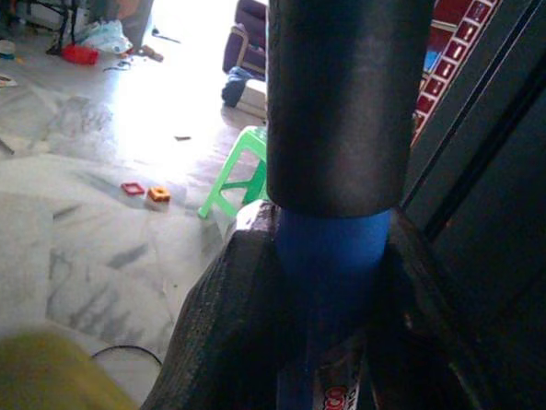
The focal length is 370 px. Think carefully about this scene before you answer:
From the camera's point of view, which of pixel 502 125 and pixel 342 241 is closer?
pixel 342 241

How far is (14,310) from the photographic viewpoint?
921 mm

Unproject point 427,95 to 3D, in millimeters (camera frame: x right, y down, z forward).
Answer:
(180, -128, 431)

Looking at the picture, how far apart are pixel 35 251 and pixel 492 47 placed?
117.8 centimetres

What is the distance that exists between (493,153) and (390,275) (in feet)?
1.431

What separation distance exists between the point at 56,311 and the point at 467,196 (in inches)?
37.87

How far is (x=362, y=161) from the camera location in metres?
0.058

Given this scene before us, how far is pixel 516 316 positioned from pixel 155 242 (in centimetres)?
108.6

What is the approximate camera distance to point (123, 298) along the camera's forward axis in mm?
1065

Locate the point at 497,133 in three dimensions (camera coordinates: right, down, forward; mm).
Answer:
(254, -82, 418)

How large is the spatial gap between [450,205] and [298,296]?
0.453m

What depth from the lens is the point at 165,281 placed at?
1.168m

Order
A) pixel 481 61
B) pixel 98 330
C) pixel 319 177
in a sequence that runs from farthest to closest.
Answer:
1. pixel 98 330
2. pixel 481 61
3. pixel 319 177

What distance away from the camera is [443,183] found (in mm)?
455

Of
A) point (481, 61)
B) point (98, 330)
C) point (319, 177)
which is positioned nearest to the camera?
point (319, 177)

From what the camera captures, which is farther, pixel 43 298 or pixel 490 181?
pixel 43 298

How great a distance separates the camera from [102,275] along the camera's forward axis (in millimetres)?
1100

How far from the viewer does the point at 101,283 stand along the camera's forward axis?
1.077m

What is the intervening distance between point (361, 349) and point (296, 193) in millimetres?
40

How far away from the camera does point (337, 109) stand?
0.056 metres

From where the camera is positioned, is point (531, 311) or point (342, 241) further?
point (531, 311)

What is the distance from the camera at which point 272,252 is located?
70mm

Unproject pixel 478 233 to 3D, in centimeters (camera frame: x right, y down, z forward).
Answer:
(25.6, 3.5, 46.6)
